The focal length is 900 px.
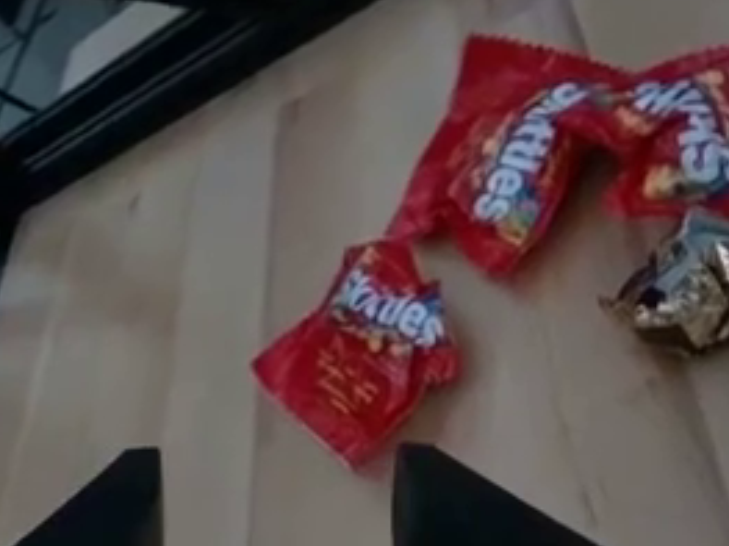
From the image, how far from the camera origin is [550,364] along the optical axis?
0.274 meters

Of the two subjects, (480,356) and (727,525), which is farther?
(480,356)

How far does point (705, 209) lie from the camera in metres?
0.252

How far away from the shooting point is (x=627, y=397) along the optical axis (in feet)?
0.836

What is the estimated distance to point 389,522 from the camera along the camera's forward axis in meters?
0.267

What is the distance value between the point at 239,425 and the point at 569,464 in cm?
12.3

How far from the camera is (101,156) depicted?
514 millimetres

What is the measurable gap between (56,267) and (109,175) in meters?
0.065

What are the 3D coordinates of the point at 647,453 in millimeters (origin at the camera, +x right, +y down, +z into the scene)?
(69, 46, 242)

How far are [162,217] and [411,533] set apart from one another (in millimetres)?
367

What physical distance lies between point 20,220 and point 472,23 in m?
0.300

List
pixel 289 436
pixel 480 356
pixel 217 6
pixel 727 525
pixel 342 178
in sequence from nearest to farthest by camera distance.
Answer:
pixel 727 525 < pixel 480 356 < pixel 289 436 < pixel 342 178 < pixel 217 6

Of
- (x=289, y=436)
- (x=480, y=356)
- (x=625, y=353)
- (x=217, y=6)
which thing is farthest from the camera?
(x=217, y=6)

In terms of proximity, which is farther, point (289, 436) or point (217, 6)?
point (217, 6)

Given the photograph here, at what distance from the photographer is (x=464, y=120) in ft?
1.080

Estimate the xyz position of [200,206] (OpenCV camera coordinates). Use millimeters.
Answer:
(-79, -32, 429)

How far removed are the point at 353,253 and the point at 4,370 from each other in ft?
0.726

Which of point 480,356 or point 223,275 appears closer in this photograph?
point 480,356

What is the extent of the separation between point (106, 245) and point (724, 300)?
1.020 feet

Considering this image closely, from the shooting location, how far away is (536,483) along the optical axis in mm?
251

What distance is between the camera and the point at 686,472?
234mm

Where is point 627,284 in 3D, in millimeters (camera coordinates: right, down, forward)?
(68, 3, 259)

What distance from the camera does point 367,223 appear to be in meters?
0.357
